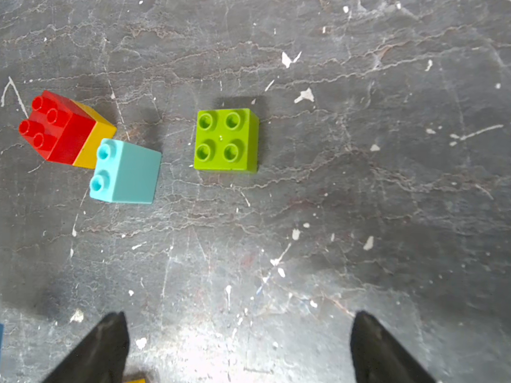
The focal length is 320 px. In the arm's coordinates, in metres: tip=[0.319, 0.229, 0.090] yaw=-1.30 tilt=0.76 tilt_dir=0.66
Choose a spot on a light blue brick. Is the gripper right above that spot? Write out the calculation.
Light blue brick: pixel (125, 176)
Where the gripper would land: (294, 283)
Error right in the picture ≈ -0.089 m
Error up in the picture ≈ 0.053 m
Picture right, in the arm's axes = (cos(yaw), sin(yaw)) = (cos(-1.30), sin(-1.30)) = (0.267, -0.964)
Picture up, in the arm's axes = (-sin(yaw), cos(yaw)) = (0.964, 0.267)
Move = error right × picture right + error up × picture up = -0.089 × (0.267, -0.964) + 0.053 × (0.964, 0.267) = (0.027, 0.100) m
New position = tip + move = (0.319, 0.229) + (0.027, 0.100) = (0.346, 0.329) m
Distance to move = √(0.027² + 0.100²) = 0.104 m
Lined up (within 0.02 m)? 0.104 ≥ 0.02, so no
